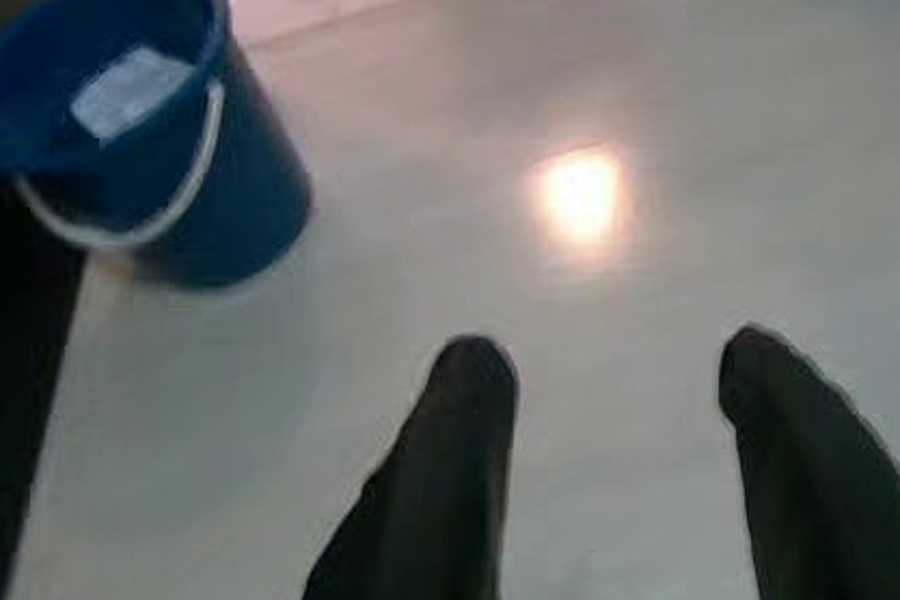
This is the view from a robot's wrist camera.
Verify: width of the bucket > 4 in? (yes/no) Yes.
